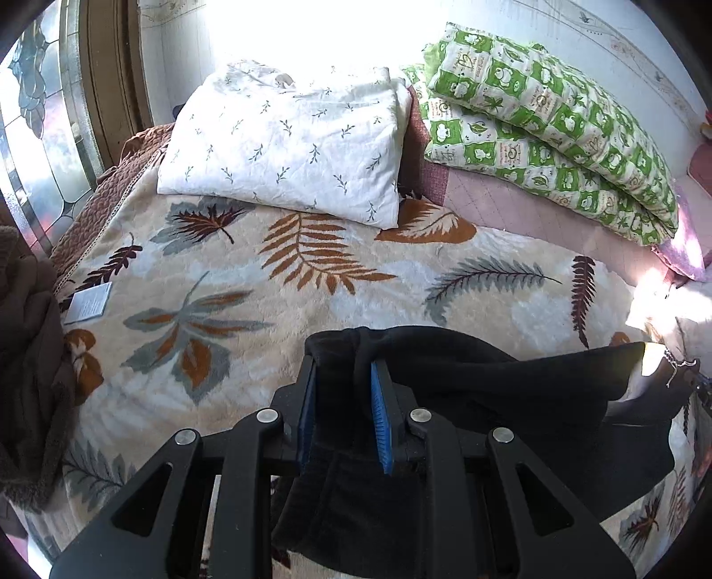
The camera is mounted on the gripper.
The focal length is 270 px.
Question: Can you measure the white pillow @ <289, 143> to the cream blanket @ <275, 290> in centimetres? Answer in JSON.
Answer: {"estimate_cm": 19.1}

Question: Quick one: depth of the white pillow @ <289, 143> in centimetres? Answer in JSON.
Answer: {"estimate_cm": 31.1}

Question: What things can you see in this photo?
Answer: A bed with a leaf-patterned cover, patterned pillows, dark cloth, a small pale rectangular object, a patterned glass pane and two black gripper jaws.

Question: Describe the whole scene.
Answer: A robot gripper with two black jaws reaches over a bed and is at a piece of black fabric. The bed has a beige cover printed with brown and grey leaves, with patterned pillows at the far end. Bright light falls on the right side, and a patterned glass pane is at the upper left.

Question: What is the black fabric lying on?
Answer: The leaf-patterned bed cover.

